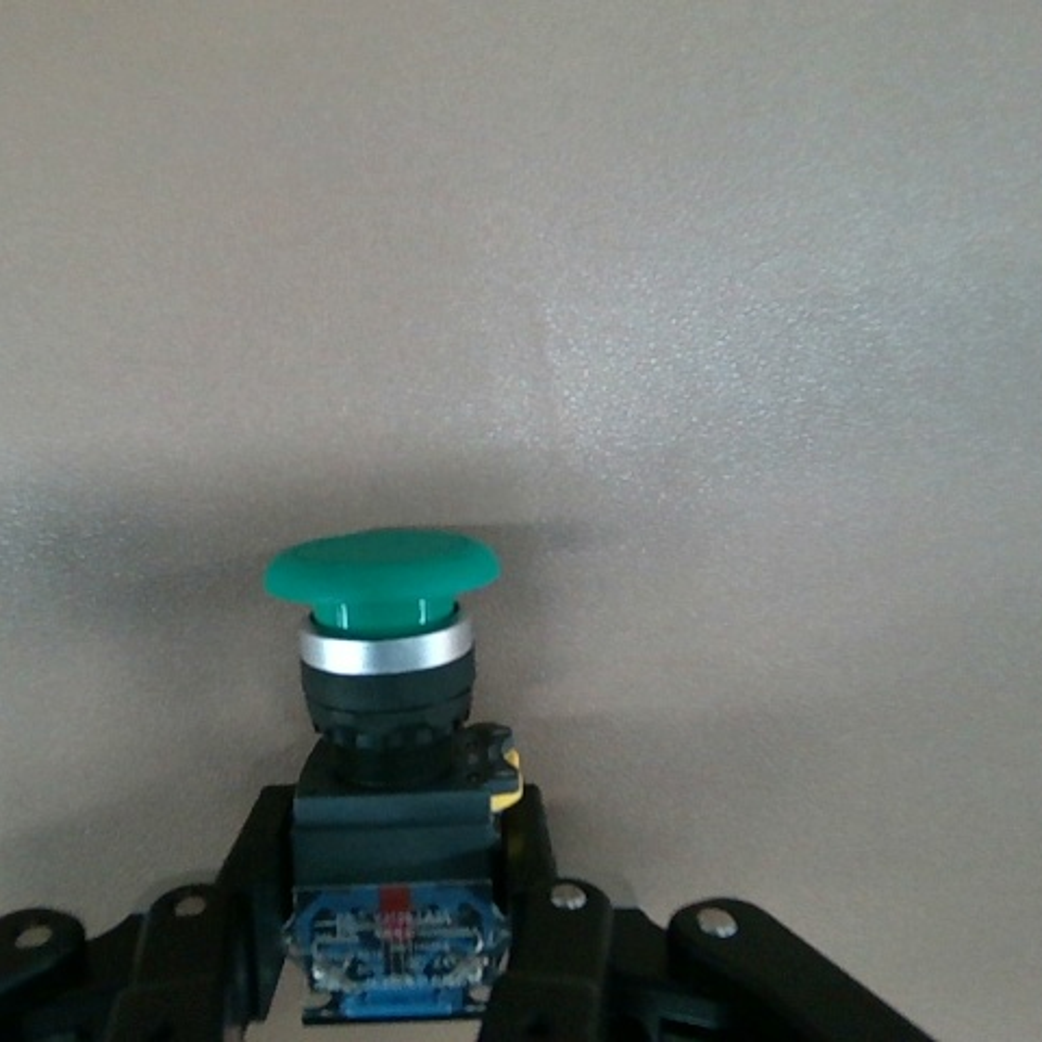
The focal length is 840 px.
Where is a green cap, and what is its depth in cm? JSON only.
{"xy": [378, 580], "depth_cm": 13.2}
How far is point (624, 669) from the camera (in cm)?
16.1
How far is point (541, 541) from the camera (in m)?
0.160
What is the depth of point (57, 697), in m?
0.164
